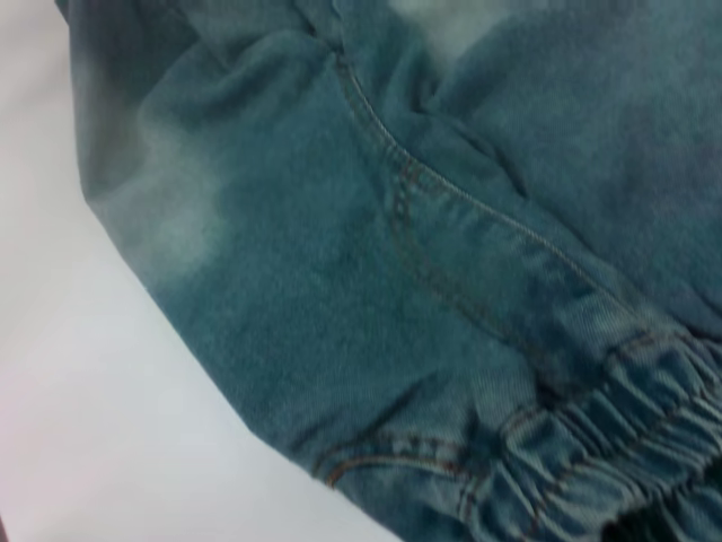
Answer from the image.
Estimate how far from the lens the surface at <336, 251> is. Give it in mm. A rough figure will do.
328 mm.
Range to the surface at <97, 116>? Give it in mm. A rough figure will do.
451 mm.
Estimate the distance that separates the surface at <404, 486> and the surface at <424, 52>. Give it in mm. A rough figure will do.
220 mm.
How far does the surface at <592, 140> lie from the point of view of this shot? Give it in mm. A rough figure will do.
294 mm.
How far is the surface at <366, 442> from where the picture was taken? Give it in mm. A rough figure will do.
278 mm.
Is the camera closer to the surface at <424, 52> than to the surface at <404, 486>? Yes or no?
No.
Estimate the distance between the camera and the surface at <23, 395>. Give it in mm. A rough figure will do.
365 mm.
I'm wondering how far the surface at <336, 251> is from the surface at <23, 395>. Give it in mm. A rough figure will do.
187 mm.
